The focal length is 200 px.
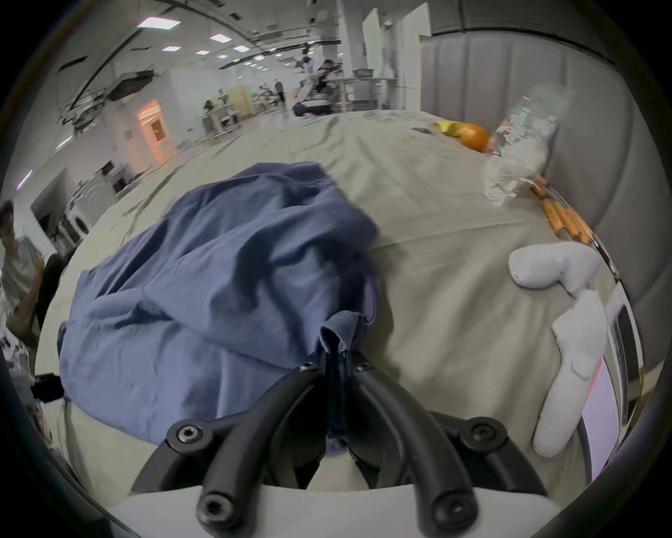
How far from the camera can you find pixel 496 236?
175 millimetres

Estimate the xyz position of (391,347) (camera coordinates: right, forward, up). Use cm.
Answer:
(3.8, 12.6, -5.3)

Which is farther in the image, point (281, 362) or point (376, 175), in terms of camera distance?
point (376, 175)

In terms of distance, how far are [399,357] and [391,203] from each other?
0.564 feet

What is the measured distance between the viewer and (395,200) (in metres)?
0.22

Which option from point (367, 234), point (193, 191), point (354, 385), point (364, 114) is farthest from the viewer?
point (364, 114)

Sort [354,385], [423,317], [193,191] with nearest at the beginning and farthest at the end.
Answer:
[354,385], [423,317], [193,191]

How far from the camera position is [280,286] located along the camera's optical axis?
0.444ft

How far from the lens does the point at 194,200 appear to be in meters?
0.21

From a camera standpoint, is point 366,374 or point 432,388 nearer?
point 366,374

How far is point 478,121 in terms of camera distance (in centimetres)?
37.0

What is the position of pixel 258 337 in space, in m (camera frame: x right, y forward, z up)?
(-0.050, 0.116, -0.044)

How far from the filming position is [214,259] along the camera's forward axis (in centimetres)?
14.0

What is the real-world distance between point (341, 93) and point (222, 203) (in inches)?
185.37

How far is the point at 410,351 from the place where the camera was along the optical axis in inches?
4.83

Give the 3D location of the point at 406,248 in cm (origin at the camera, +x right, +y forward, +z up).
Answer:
(6.6, 17.7, 1.9)

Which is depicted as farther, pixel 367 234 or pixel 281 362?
pixel 367 234

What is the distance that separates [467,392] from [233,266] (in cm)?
18.3

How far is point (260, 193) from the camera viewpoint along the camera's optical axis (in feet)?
0.67

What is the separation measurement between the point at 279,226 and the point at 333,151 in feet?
0.93

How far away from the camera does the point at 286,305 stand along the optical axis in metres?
0.13

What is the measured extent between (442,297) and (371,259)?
7.0 centimetres

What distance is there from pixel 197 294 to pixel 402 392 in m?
0.15
